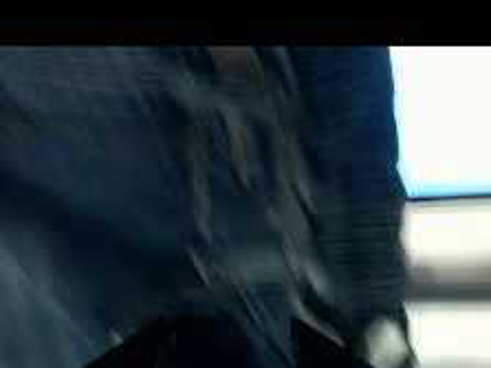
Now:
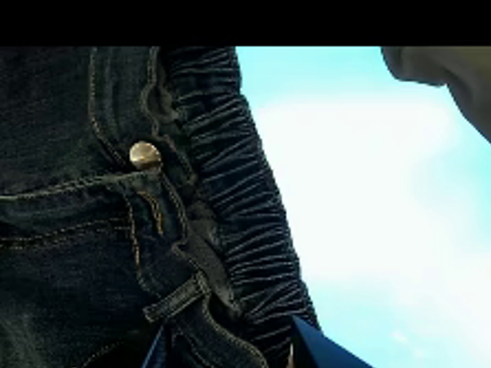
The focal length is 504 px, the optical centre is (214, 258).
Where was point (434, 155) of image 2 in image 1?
out of view
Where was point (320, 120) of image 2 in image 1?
out of view
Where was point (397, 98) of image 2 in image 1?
out of view
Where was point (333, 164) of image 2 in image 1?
out of view
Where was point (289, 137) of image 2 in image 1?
out of view
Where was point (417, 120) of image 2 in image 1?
out of view
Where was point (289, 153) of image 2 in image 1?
out of view
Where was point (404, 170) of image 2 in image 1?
out of view
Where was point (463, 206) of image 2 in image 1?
out of view
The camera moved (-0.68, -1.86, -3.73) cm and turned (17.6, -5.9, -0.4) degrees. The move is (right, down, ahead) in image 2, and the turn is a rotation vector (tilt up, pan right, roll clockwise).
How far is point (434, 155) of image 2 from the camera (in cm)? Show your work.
In image 1: out of view, so can't triangulate
Estimated depth ≈ 27.2 cm
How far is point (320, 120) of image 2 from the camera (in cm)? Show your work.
In image 1: out of view, so can't triangulate
Estimated depth ≈ 28.6 cm
